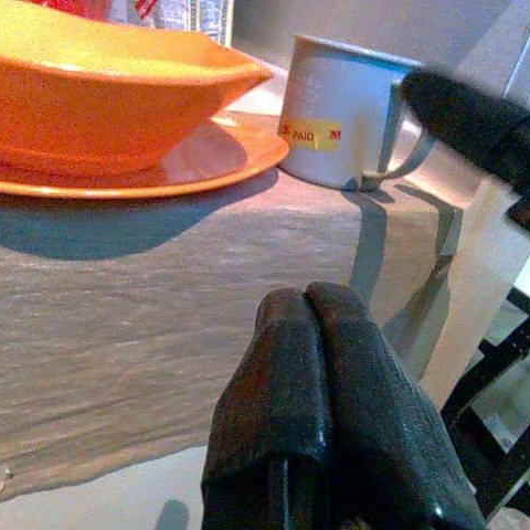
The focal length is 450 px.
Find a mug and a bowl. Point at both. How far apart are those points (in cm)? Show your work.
Mug: pixel (342, 105), depth ≈ 25.2 cm
Bowl: pixel (45, 88), depth ≈ 13.8 cm
Gap across the image ≈ 11.5 cm
Depth gap = 25.2 − 13.8 = 11.4 cm
Straight-line distance = √(gap across the image² + depth gap²) = √(11.5² + 11.4²) = 16.2 cm
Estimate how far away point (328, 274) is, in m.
0.263
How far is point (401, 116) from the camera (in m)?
0.259
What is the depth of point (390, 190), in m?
0.292
